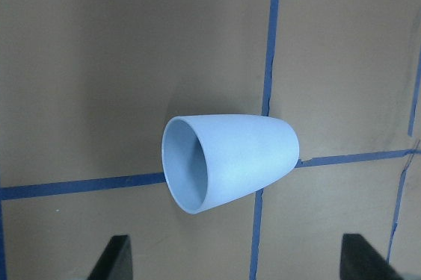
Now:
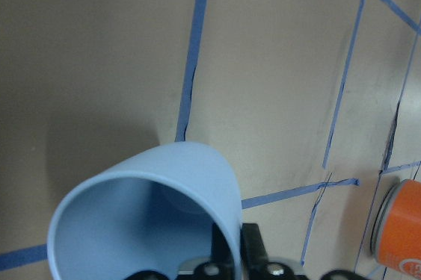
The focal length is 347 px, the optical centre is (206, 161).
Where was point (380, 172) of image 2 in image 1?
out of view
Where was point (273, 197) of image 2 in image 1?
[354, 158]
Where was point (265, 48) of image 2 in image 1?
[332, 36]
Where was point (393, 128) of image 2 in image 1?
out of view
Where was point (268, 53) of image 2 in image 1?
[335, 39]
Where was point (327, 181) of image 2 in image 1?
[416, 149]
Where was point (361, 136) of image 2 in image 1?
out of view
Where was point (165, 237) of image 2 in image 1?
hidden
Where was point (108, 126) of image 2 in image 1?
[216, 99]
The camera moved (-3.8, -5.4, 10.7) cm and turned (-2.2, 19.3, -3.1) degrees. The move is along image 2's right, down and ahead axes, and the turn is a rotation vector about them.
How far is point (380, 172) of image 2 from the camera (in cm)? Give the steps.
Same point in image 1: out of view, so can't triangulate
Estimated depth: about 59.9 cm
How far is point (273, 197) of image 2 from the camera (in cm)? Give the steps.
Same point in image 1: (354, 158)
Lens distortion: small
With the camera's turn undone = (354, 158) rotated by (2.2, -19.3, 3.1) degrees = (229, 150)
Parallax in y = 150 - 197 = -47 px
Pixels from centre = 150 - 161 = -11 px
Depth = (focal length * move down - pixels from centre * move ahead) / parallax = (347 * (-5.4) - (-11) * 10.7) / (-47) = (-1873.8 - (-117.7)) / (-47) = -1756.1 / (-47) = 37.4 cm
